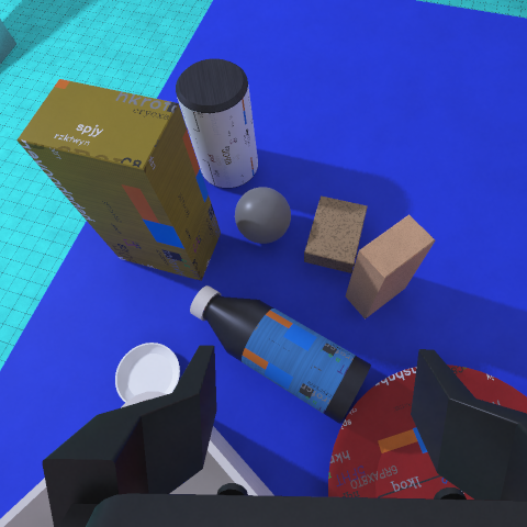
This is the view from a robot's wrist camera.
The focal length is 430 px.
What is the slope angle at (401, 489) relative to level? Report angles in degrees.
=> about 0°
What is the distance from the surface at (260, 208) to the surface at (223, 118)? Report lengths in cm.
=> about 8.7 cm
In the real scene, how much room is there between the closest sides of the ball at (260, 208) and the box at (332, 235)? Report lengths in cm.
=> about 2.2 cm
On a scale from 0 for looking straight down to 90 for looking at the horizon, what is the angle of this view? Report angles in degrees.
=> about 25°
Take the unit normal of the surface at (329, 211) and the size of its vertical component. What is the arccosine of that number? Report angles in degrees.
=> about 0°
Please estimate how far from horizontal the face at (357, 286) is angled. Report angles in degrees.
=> about 90°
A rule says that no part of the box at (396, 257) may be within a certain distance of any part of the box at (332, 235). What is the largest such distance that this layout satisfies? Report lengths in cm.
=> about 1.5 cm
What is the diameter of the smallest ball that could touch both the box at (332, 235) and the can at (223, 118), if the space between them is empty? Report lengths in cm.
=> about 8.3 cm
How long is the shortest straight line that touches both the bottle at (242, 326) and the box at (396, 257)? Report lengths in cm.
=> about 4.4 cm
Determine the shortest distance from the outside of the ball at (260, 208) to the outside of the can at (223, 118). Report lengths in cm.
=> about 3.3 cm
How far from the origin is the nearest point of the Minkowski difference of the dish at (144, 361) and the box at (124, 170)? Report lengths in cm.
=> about 7.3 cm
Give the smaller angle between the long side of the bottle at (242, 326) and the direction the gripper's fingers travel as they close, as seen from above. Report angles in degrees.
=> about 31°
